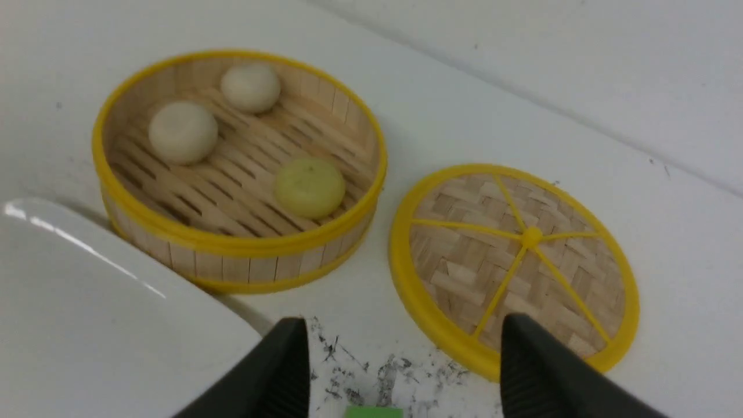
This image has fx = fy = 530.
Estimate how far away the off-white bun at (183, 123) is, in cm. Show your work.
Real size ≈ 5.2 cm
Edges: (183, 101), (183, 164)
Apparent size = 164 − 101 = 63 px
Depth = focal length × real size / apparent size = 530 × 5.2 / 63 = 43.7 cm
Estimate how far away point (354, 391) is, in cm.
37.1
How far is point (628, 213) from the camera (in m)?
0.560
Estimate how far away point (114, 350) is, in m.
0.345
